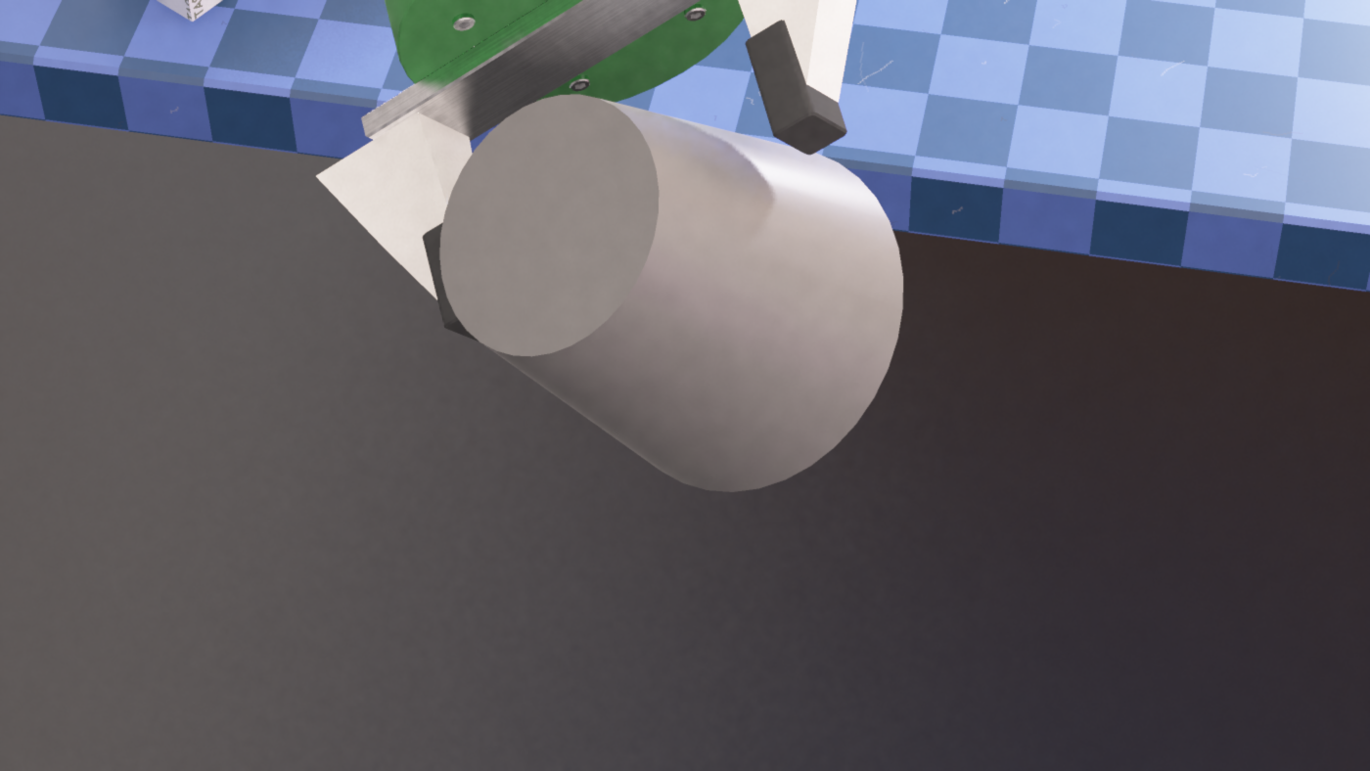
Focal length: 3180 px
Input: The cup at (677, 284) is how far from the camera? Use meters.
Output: 0.649 meters
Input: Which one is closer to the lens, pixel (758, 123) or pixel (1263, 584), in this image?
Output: Pixel (758, 123)
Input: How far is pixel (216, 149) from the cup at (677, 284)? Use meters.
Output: 1.712 meters
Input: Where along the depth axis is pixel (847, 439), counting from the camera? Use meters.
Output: 2.125 meters
